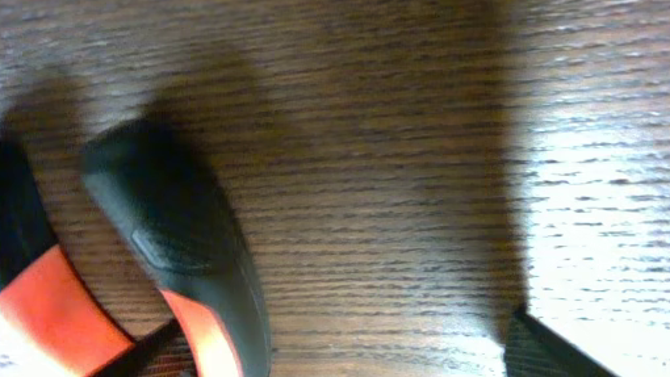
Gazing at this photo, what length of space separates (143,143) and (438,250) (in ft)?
0.19

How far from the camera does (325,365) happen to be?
10.9 cm

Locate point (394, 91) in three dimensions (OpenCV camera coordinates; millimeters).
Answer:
(10, -16, 70)

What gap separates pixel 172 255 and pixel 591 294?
0.08 meters

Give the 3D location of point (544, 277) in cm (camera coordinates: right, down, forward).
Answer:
(4.4, 1.9, 8.7)

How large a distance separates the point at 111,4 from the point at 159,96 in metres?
0.02

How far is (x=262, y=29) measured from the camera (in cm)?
6.8

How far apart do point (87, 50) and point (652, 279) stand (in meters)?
0.12

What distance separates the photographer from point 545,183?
0.08 m

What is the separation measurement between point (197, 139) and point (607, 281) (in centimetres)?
8.7

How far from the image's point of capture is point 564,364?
6.8cm

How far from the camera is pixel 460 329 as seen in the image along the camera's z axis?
98mm

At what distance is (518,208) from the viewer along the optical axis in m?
0.08

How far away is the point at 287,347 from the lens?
10.7 centimetres

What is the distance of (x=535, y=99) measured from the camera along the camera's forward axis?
0.225 ft

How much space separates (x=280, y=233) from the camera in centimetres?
8.9

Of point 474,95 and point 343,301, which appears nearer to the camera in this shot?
point 474,95

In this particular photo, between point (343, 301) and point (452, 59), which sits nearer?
point (452, 59)

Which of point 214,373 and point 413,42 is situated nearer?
point 413,42

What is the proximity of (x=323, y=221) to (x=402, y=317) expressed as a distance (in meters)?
0.03

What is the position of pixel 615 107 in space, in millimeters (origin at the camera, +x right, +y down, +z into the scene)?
(46, -13, 68)
